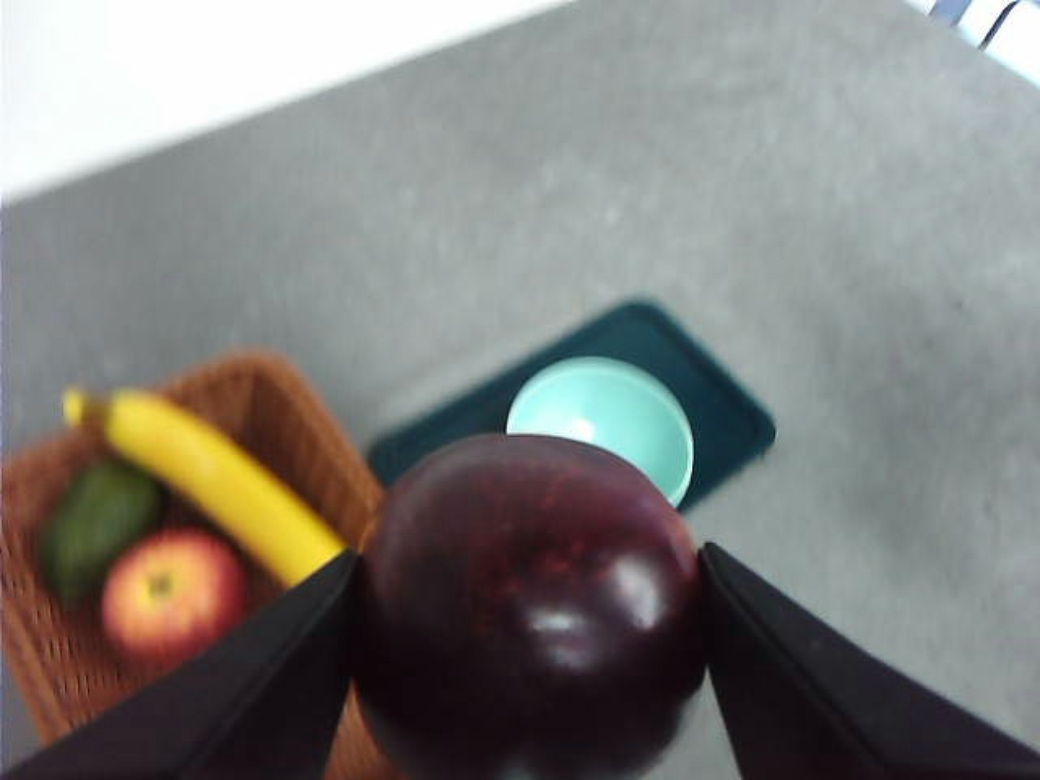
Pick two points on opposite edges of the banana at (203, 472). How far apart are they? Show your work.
True span ≈ 4.5 cm
Endpoints: (184, 498), (230, 437)
Apparent span = √((230 − 184)² + (498 − 437)²) = 76 px
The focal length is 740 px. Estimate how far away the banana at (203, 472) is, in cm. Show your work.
Depth = focal length × true span / apparent span = 740 × 4.5 / 76 = 43.8 cm
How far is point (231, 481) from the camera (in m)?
0.423
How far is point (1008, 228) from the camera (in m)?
0.692
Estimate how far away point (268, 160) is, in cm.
64.2
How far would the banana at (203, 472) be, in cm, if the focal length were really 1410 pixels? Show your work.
Depth = focal length × true span / apparent span = 1410 × 4.5 / 76 = 83.5 cm
